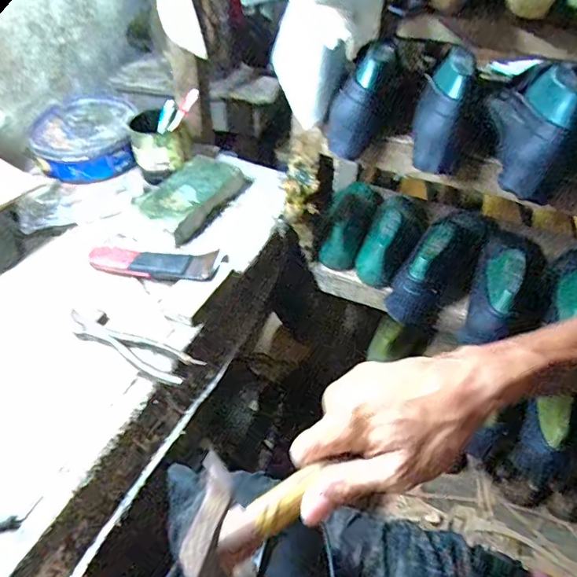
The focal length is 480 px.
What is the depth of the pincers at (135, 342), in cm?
55.7
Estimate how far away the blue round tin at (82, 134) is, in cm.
84.5
